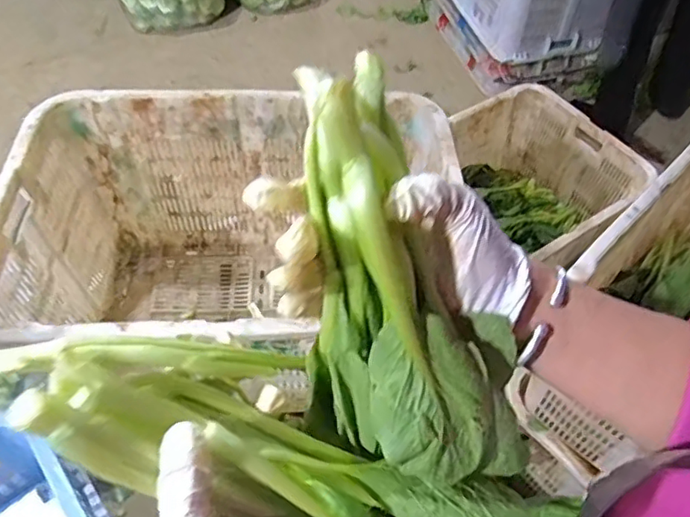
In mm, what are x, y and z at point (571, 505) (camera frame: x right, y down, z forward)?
(141, 154, 365)

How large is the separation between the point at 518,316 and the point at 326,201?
0.120 meters

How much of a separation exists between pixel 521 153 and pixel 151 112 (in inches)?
45.30

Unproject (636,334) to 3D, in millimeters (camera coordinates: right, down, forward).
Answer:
(165, 43, 328)

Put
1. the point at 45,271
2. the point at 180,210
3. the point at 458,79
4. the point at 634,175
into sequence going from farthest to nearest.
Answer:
the point at 458,79 > the point at 634,175 > the point at 180,210 > the point at 45,271

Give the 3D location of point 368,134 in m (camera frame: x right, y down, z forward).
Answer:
(0.011, -0.057, 0.274)

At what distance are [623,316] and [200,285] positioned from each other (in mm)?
1067

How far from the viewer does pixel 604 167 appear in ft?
5.000

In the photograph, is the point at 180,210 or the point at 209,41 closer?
the point at 180,210

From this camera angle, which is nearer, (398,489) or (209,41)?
(398,489)

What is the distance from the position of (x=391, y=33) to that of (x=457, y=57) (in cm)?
30.2

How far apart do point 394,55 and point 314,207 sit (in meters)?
2.097

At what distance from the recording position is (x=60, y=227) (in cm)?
103.6

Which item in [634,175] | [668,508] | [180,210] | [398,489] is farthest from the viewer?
[634,175]

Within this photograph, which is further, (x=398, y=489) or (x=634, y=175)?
(x=634, y=175)

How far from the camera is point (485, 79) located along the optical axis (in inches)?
83.85

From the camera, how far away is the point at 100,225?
3.873ft

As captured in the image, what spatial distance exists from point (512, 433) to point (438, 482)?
0.051 metres

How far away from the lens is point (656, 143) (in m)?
1.830

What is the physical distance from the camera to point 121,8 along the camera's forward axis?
2.268 meters

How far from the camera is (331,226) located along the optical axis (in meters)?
0.304

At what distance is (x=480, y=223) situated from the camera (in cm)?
29.5

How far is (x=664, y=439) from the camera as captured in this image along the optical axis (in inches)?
13.09
